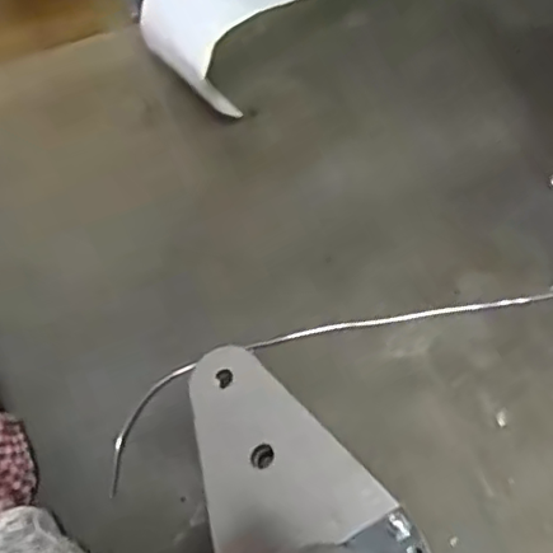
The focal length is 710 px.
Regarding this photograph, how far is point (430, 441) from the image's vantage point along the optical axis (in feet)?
0.936

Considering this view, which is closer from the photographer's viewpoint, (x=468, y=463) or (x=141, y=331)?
(x=468, y=463)

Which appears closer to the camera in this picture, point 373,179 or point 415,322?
point 415,322

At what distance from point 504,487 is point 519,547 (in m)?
0.021

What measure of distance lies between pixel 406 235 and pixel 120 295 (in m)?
0.134

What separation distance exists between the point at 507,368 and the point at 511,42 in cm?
19.9

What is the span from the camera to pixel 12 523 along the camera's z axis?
25.8 cm

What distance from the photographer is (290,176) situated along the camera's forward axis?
13.82 inches

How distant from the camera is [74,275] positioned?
33.3 cm

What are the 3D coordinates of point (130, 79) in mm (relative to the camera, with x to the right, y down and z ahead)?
(-80, -109, 386)

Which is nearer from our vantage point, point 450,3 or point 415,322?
point 415,322

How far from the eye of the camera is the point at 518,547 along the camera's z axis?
10.49 inches

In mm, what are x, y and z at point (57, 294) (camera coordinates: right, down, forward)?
(-98, 7, 332)

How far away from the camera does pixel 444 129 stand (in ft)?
1.158

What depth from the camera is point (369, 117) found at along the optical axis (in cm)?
35.6

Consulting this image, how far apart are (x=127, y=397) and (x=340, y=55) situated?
0.671 feet

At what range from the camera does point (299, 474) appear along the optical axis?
266 millimetres

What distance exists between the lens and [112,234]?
0.344 metres

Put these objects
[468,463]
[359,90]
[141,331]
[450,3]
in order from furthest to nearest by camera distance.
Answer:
[450,3]
[359,90]
[141,331]
[468,463]

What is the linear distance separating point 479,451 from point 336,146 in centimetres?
15.9

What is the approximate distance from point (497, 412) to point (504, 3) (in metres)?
0.251

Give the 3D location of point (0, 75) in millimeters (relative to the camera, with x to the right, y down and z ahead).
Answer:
(-151, -111, 391)

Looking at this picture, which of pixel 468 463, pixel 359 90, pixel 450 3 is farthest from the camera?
pixel 450 3
